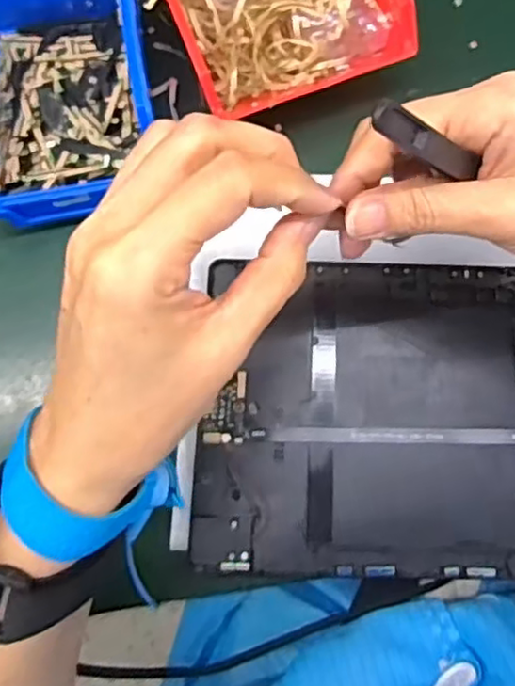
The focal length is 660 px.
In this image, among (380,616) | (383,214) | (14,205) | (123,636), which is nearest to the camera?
(383,214)

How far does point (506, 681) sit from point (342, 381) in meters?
0.149

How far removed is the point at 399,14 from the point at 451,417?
0.218 metres

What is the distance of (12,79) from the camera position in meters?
0.373

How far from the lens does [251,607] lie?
1.524 ft

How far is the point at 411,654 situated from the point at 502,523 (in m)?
0.087

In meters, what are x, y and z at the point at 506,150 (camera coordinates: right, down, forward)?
(0.085, -0.065, 0.206)

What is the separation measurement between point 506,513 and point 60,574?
21.3 cm

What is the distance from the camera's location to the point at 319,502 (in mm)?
349

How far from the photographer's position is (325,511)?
0.348m

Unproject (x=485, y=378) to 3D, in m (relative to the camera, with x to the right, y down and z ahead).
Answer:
(0.123, 0.017, 0.348)

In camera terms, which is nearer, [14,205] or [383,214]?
[383,214]

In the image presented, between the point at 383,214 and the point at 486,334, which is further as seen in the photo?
the point at 486,334

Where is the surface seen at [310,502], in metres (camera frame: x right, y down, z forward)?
(0.029, 0.077, 0.349)

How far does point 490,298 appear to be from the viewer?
1.160ft

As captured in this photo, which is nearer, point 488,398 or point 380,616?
point 380,616

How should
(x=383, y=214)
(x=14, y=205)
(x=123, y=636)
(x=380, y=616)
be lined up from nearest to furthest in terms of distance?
(x=383, y=214)
(x=380, y=616)
(x=14, y=205)
(x=123, y=636)

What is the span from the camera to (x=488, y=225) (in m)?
0.212

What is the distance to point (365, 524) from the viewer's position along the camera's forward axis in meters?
0.346

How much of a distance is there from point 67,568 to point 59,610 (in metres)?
0.019

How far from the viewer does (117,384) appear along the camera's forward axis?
20.7 centimetres

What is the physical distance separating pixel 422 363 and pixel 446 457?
0.049 metres

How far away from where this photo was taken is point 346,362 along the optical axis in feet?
1.162
